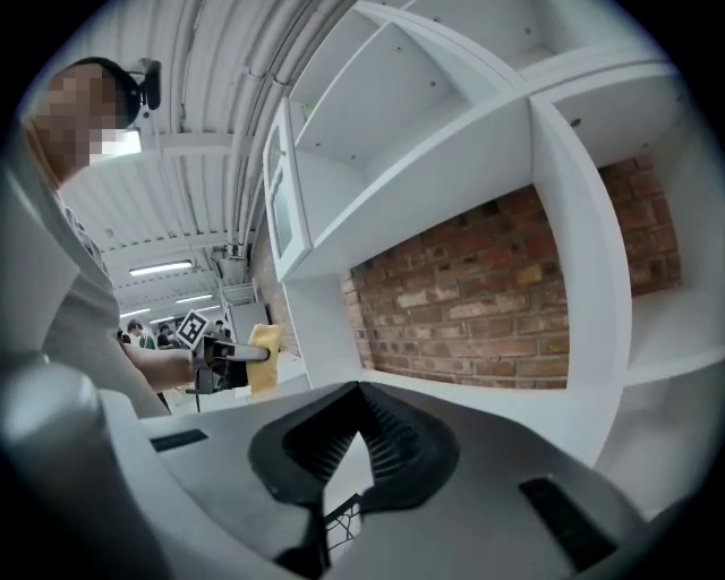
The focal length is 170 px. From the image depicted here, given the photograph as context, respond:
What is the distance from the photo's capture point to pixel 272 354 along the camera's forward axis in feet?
0.986

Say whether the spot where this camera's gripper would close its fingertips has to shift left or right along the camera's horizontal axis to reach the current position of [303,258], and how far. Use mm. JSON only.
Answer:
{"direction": "left", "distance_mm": 144}

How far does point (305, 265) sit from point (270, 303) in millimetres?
2067

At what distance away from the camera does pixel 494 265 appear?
1.181 feet

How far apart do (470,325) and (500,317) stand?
3.29 inches

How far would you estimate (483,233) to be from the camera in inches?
14.39

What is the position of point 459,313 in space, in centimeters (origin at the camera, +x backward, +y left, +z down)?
(-44.9, -27.3, 5.2)

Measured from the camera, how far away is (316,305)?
0.654 metres

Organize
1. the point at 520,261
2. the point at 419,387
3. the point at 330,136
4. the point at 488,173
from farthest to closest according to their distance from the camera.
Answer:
the point at 419,387 > the point at 330,136 > the point at 520,261 > the point at 488,173

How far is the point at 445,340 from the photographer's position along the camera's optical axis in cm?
49.1

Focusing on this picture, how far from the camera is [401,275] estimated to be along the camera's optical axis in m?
0.580

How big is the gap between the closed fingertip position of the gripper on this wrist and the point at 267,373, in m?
0.265

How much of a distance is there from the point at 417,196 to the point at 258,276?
2978 mm

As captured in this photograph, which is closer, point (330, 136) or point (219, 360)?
point (219, 360)

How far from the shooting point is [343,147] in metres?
0.423

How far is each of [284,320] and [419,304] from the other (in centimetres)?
161.7

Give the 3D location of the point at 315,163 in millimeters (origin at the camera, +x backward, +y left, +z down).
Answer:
(-413, 137, -378)

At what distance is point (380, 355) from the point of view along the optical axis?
733 millimetres

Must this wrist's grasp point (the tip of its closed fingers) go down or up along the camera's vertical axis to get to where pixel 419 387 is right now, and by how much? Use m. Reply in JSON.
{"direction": "down", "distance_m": 0.245}

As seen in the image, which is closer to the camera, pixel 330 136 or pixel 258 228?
pixel 330 136

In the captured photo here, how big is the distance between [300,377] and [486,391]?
1111mm

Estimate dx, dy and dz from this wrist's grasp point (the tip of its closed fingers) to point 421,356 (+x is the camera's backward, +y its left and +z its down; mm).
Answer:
(-461, -214, 164)

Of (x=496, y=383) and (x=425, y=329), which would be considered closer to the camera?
(x=496, y=383)

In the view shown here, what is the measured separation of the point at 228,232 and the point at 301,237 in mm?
2534

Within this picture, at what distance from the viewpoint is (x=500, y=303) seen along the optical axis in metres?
0.362

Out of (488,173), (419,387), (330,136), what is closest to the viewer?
(488,173)

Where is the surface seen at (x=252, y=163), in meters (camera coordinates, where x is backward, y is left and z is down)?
(-1.143, 0.989, -1.169)
